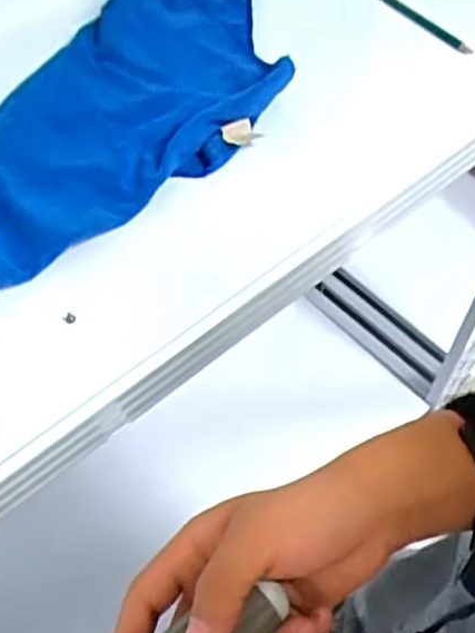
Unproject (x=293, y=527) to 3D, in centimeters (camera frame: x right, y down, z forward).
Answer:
(2.4, 9.1, 31.3)

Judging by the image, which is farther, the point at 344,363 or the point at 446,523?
the point at 344,363

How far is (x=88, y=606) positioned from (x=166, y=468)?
0.303 metres

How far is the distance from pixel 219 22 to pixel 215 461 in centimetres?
83.8

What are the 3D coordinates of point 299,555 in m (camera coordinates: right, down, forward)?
(0.026, 0.102, 0.310)

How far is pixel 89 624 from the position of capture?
133.8 cm

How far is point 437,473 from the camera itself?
0.345m

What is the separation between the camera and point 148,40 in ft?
2.317

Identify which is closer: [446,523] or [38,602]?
[446,523]

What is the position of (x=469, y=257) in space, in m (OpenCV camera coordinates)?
(0.481, -0.121, 1.558)

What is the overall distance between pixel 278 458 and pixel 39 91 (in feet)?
2.969

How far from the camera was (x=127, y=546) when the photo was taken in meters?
1.344

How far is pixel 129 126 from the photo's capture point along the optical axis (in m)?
0.629

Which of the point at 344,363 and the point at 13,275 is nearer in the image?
the point at 13,275

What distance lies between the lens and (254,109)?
2.036 ft

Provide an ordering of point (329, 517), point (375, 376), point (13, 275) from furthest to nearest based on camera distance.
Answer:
point (375, 376)
point (13, 275)
point (329, 517)

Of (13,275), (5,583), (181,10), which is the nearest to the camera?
(13,275)

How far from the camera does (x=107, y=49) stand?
0.679 meters

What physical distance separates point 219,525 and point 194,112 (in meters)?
0.397

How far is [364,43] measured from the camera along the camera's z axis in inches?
31.30

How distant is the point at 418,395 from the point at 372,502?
1104 millimetres

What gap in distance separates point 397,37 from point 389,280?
84.8cm

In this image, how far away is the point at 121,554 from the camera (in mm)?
1342
